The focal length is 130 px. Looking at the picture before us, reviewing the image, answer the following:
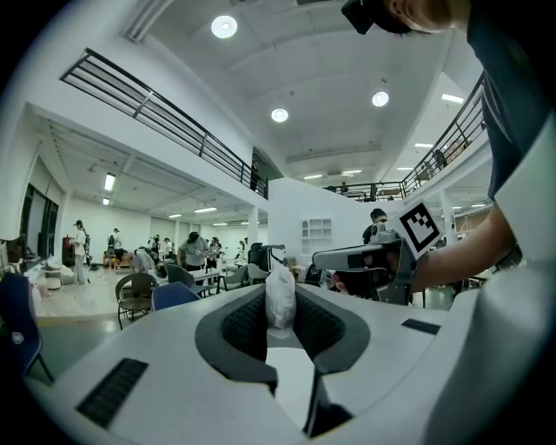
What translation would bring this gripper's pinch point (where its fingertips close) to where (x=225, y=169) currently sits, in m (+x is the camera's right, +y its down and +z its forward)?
(-1.703, -1.656, 3.723)

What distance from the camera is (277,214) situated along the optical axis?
5599mm

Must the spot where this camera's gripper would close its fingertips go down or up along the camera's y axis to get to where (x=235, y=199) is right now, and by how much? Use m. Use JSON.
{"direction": "up", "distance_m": 0.718}

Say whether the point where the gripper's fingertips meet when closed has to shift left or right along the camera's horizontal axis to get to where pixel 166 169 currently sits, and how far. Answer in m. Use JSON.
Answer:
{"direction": "left", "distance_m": 2.735}

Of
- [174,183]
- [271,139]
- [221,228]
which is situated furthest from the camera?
[221,228]

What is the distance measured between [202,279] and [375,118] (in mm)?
9109

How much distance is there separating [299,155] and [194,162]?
6.899m

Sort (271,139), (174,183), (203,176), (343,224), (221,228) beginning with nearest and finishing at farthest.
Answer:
(203,176), (174,183), (343,224), (271,139), (221,228)

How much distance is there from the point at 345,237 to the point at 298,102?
226.22 inches

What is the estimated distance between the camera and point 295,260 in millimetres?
4774

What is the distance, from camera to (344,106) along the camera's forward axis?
4.308 meters

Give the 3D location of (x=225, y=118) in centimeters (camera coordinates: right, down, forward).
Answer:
(-190.6, -359.6, 379.8)

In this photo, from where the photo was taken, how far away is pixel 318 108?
4.579m

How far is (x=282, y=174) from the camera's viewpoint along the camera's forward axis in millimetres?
8057

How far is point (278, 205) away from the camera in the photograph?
5678 mm

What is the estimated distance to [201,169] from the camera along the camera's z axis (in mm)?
2726

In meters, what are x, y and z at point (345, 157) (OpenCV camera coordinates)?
(4.520, -4.237, 7.941)

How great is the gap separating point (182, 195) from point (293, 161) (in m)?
7.069

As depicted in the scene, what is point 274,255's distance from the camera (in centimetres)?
395.5

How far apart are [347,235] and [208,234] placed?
8577 millimetres

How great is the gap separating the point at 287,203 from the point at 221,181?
291.0 cm

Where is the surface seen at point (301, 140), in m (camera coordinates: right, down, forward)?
(1.266, -4.418, 6.607)

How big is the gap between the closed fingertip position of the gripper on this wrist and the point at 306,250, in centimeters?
487.8

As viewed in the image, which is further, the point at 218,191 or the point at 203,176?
the point at 218,191

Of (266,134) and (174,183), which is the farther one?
(266,134)

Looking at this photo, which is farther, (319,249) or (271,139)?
(271,139)

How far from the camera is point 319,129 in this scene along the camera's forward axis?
5827 millimetres
